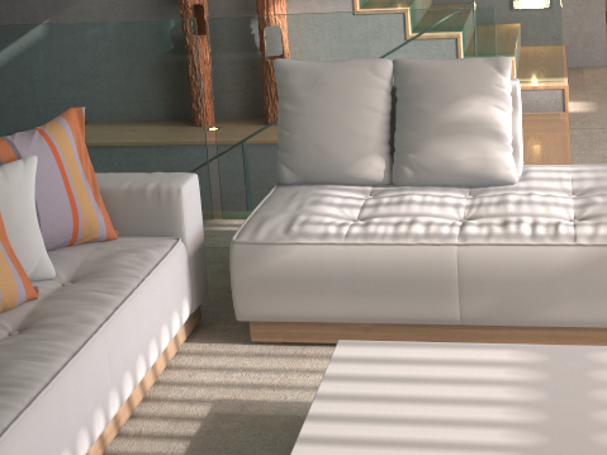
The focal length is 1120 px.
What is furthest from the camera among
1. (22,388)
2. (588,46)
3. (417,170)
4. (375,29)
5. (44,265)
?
(588,46)

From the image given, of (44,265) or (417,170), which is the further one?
(417,170)

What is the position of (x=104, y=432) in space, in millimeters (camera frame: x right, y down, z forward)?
(-580, 588, 3431)

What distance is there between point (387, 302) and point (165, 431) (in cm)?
85

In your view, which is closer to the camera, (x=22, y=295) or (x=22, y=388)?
(x=22, y=388)

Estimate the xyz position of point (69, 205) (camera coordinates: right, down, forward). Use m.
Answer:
(-0.80, -0.08, 3.88)

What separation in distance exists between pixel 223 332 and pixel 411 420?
4.41ft

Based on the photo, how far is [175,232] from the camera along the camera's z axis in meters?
4.02

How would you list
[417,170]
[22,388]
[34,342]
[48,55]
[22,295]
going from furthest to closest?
[48,55], [417,170], [22,295], [34,342], [22,388]

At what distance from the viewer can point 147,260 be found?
3796mm

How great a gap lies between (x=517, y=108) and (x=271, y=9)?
112 inches

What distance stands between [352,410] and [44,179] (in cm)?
142

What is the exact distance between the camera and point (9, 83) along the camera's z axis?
214 inches

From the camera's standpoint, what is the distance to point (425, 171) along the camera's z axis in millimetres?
4340

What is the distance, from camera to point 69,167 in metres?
3.90

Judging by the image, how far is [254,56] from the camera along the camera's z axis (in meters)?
5.13

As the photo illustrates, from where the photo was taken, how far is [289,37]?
506 centimetres

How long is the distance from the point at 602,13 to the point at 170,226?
507 centimetres

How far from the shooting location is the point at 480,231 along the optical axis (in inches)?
150

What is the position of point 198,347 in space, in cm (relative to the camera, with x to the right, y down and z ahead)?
(-37, 42, 410)

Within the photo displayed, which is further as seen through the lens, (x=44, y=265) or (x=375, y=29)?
(x=375, y=29)

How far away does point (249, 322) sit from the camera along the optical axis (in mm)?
4270

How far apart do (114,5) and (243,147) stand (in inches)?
99.1
